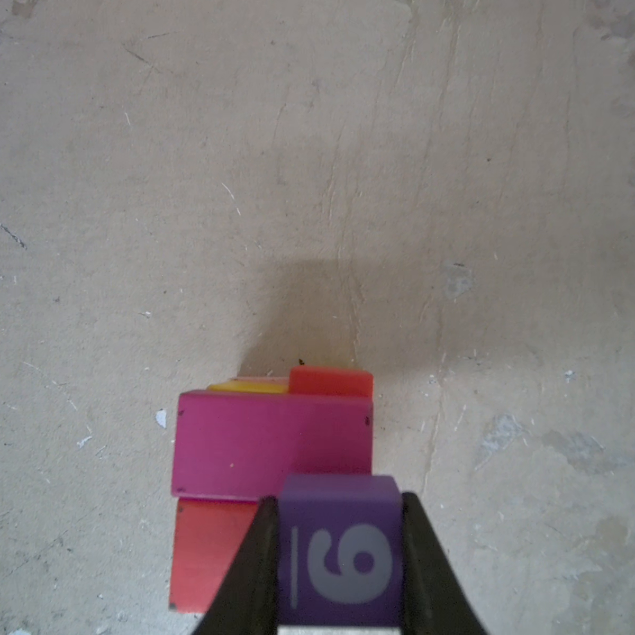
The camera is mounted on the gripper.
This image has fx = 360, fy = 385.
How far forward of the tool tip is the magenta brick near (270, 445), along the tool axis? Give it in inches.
0.7 inches
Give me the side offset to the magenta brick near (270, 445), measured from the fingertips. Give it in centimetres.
1.7 centimetres left
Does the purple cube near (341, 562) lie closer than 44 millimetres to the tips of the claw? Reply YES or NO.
YES
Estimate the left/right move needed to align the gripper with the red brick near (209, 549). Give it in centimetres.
3.5 centimetres left
